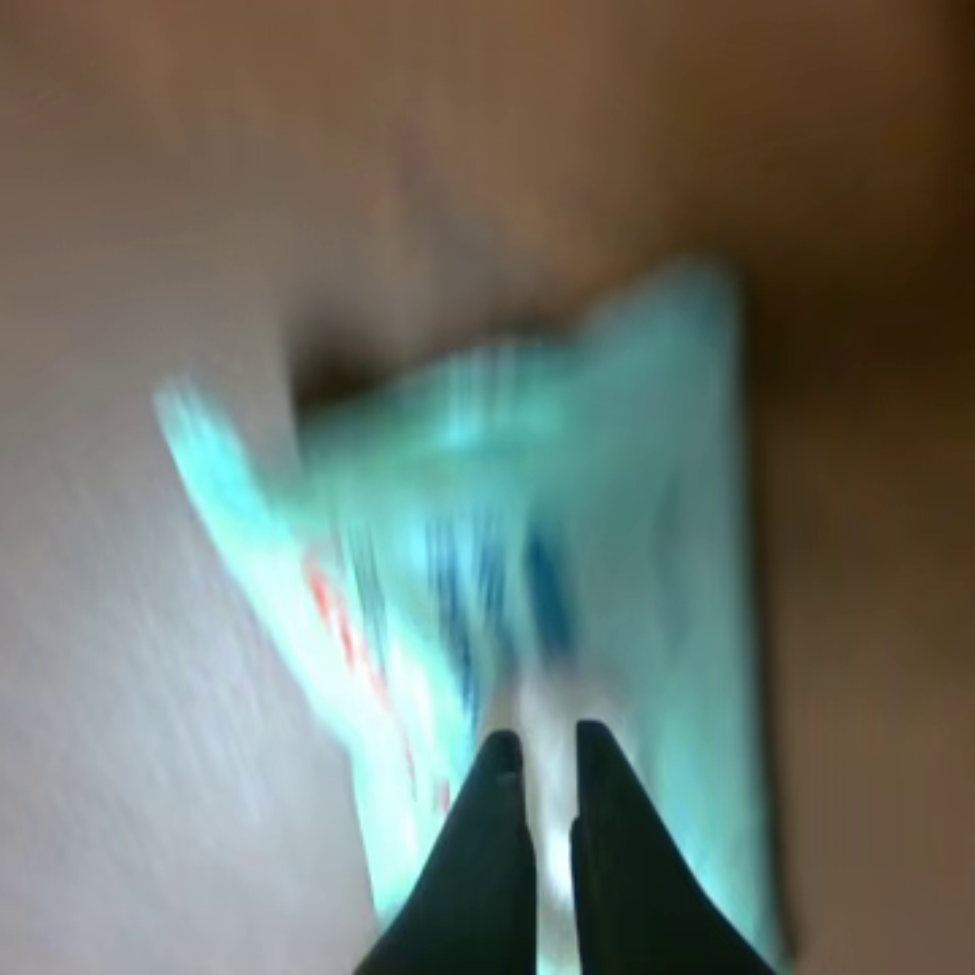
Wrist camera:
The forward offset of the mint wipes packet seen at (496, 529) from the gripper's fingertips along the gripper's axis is 0.06 m.
